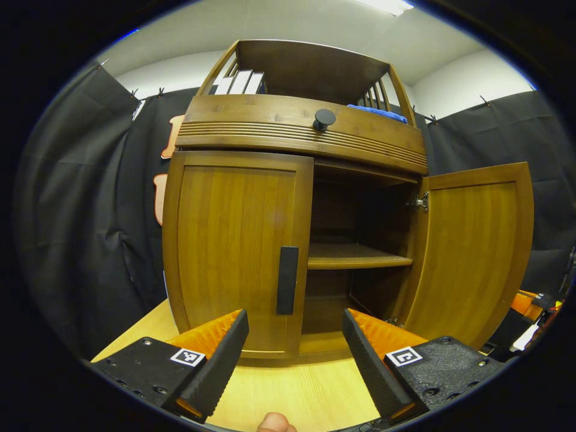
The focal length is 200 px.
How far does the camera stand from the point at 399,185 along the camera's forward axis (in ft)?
1.434

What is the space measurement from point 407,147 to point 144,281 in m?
1.281

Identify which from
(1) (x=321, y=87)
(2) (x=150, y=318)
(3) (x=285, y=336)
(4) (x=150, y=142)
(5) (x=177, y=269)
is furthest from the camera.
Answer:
(4) (x=150, y=142)

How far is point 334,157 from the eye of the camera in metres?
0.337

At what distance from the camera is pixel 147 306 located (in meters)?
0.754

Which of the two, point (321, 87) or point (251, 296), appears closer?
point (251, 296)

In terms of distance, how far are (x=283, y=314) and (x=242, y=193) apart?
245 mm

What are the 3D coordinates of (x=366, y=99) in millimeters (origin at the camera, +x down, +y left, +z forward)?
(-566, -323, 624)

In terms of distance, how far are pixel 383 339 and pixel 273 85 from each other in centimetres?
93.2

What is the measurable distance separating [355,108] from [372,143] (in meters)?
0.099

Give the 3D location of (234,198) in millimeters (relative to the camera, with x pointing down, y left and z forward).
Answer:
(-34, 90, 315)

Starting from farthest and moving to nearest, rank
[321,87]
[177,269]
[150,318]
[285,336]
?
1. [321,87]
2. [150,318]
3. [285,336]
4. [177,269]

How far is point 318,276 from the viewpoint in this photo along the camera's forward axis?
2.360 feet

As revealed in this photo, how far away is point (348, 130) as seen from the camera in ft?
1.079

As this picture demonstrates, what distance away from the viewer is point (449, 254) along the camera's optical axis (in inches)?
10.26

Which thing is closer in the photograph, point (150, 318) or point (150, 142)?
point (150, 318)

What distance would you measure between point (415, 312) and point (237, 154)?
0.537 meters

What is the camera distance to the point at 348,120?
0.329 m

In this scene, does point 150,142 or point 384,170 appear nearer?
point 384,170

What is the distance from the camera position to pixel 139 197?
766 mm

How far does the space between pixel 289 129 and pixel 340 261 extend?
30.7 centimetres

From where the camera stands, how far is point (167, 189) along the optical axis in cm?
29.1

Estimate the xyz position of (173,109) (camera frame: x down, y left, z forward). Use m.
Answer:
(-0.671, 0.642, 0.769)
